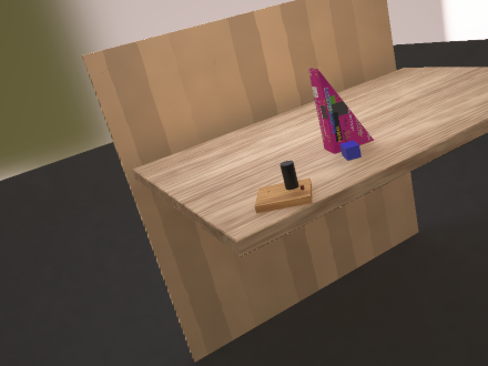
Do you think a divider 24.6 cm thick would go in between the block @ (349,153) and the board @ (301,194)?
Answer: no
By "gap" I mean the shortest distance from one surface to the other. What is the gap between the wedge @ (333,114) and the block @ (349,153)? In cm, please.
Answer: 2.6
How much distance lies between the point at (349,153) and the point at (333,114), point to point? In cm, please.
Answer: 9.4
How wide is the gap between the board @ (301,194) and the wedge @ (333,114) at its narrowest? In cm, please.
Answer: 15.3
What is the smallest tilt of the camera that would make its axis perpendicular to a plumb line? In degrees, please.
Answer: 20
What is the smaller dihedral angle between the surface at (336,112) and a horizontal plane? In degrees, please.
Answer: 90
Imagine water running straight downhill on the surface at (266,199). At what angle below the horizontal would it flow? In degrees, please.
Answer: 1
